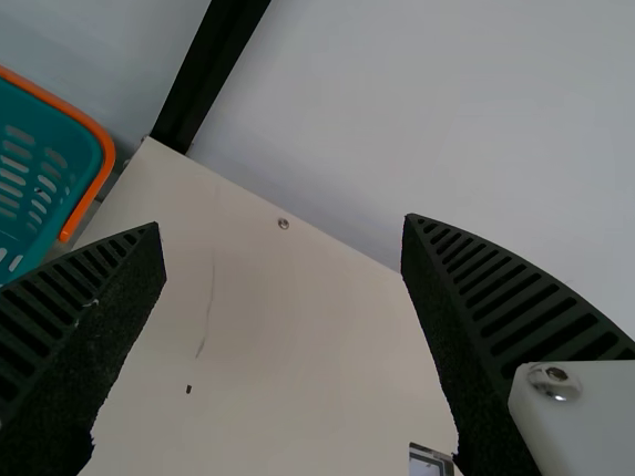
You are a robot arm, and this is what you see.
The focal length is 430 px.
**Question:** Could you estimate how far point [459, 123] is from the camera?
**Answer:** About 434 mm

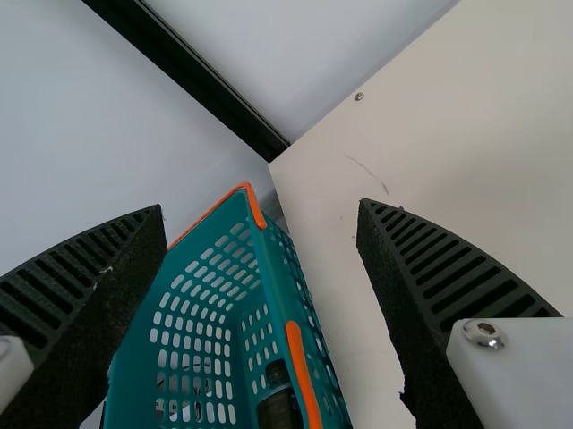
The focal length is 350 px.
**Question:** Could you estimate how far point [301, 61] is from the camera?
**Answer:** About 498 mm

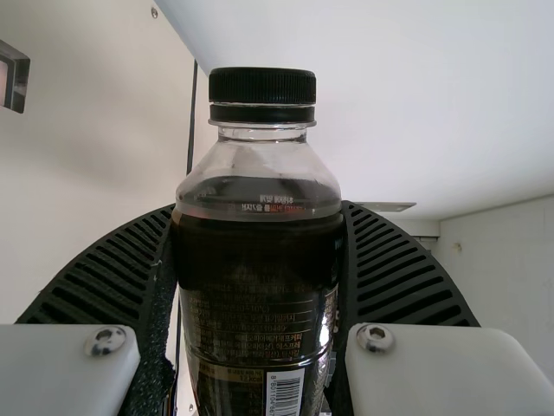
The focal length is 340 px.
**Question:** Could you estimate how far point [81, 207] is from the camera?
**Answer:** About 358 mm

